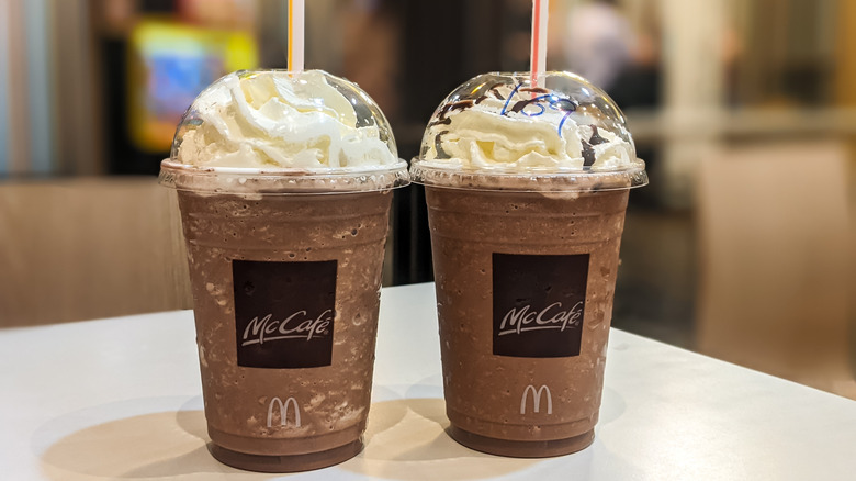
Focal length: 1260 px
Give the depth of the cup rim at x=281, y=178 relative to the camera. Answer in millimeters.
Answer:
480 mm
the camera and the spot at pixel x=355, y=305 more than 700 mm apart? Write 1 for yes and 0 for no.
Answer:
0
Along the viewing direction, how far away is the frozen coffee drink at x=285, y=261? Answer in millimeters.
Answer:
489 mm
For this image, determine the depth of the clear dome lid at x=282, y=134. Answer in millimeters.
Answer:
487 mm
